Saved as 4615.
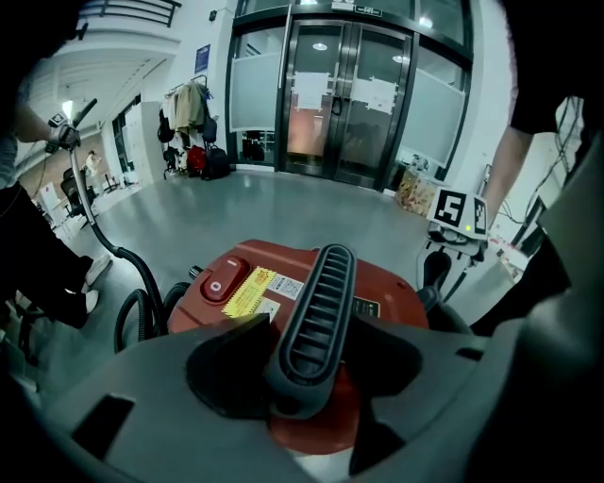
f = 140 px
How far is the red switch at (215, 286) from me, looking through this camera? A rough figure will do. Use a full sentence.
The picture puts the red switch at (215, 286) at a depth of 0.1 m.
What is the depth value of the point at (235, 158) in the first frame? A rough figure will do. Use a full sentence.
The range from the camera to the point at (235, 158) in the first frame is 2.2 m.
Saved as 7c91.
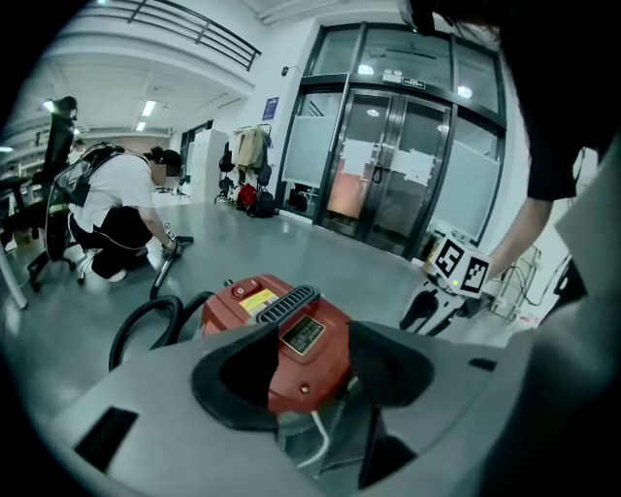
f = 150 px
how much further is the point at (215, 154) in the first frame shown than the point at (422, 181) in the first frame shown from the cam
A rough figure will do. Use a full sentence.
Compared with the point at (422, 181) in the first frame shown, the point at (215, 154) in the first frame shown is farther from the lens by 0.3 m.
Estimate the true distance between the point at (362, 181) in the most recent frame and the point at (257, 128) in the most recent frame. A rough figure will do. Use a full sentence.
The point at (257, 128) in the most recent frame lies at a distance from the point at (362, 181) in the most recent frame of about 1.9 m.
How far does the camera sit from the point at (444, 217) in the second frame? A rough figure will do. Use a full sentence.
Along the camera's viewing axis, the point at (444, 217) in the second frame is 1.7 m out.
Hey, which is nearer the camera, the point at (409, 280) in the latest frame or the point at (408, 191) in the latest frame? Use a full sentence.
Of the point at (409, 280) in the latest frame and the point at (408, 191) in the latest frame, the one in front from the camera's view is the point at (409, 280) in the latest frame.
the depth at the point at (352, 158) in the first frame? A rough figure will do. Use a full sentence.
The point at (352, 158) in the first frame lies at roughly 1.9 m from the camera.
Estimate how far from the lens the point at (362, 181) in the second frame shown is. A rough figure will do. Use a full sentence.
Relative to the camera, the point at (362, 181) in the second frame shown sits at a depth of 2.1 m.
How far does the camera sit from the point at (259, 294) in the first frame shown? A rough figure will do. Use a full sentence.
The point at (259, 294) in the first frame shown has a depth from the camera of 0.1 m.
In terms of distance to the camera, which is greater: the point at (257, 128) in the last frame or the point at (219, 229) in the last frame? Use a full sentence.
Of the pair the point at (257, 128) in the last frame and the point at (219, 229) in the last frame, the one farther out is the point at (257, 128) in the last frame.
